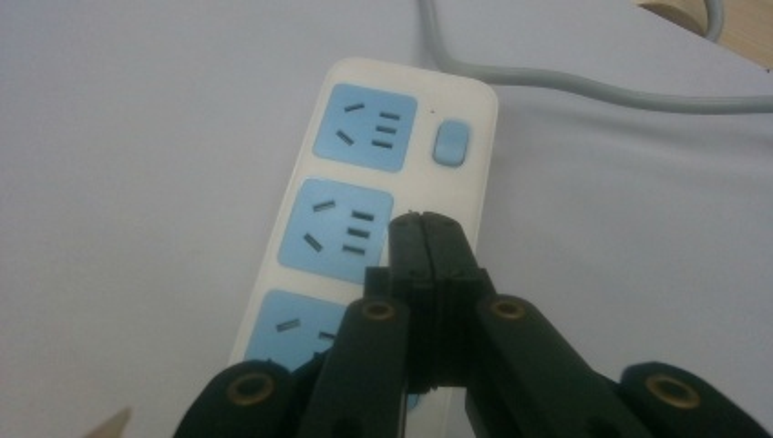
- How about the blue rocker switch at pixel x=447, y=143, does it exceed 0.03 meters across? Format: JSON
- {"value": false}
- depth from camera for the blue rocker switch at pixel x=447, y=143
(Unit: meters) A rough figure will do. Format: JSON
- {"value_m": 0.15}
